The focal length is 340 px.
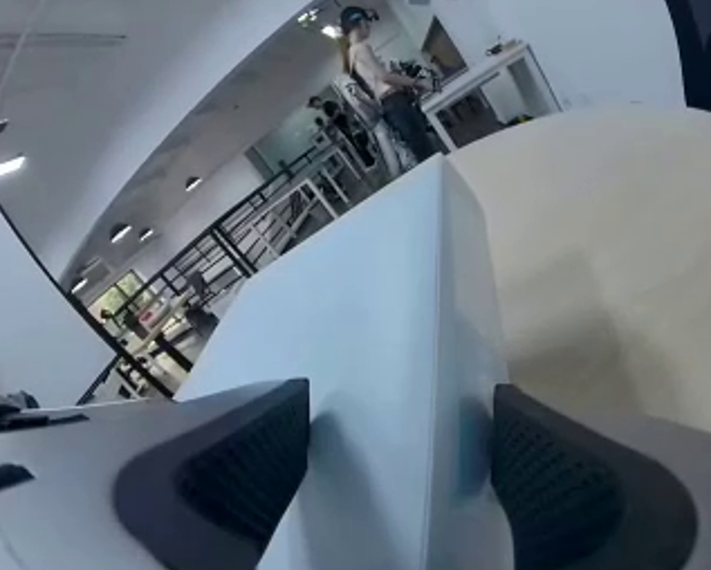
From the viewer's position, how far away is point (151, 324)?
7.421 ft

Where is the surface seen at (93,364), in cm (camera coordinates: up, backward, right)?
(-32.4, -112.9, -96.8)

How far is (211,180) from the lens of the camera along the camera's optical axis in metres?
4.74

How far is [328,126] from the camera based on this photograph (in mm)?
4586

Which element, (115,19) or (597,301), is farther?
(115,19)

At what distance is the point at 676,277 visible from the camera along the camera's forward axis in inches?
6.92

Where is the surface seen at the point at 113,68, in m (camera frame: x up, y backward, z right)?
(2.429, -3.147, -3.001)

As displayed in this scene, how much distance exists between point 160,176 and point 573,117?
5700mm

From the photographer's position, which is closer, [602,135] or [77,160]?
[602,135]

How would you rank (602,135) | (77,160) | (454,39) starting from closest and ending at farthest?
(602,135), (454,39), (77,160)

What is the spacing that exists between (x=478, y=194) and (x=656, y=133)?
0.864 feet

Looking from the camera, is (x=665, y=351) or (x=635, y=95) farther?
(x=635, y=95)

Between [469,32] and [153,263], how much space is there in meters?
5.83

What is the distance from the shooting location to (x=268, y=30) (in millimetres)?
2741

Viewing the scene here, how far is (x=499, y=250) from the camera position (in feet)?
1.15

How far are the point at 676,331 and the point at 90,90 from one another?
5353 millimetres

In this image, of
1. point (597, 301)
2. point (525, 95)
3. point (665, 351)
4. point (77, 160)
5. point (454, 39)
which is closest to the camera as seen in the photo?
point (665, 351)

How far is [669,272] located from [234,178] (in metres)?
5.15

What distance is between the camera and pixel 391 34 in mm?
4097

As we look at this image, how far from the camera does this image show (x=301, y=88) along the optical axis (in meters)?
4.15

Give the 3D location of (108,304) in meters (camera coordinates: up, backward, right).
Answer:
(-0.480, -5.599, -4.437)

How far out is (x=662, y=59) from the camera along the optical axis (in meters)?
0.67

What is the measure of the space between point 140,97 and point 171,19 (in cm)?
99.6
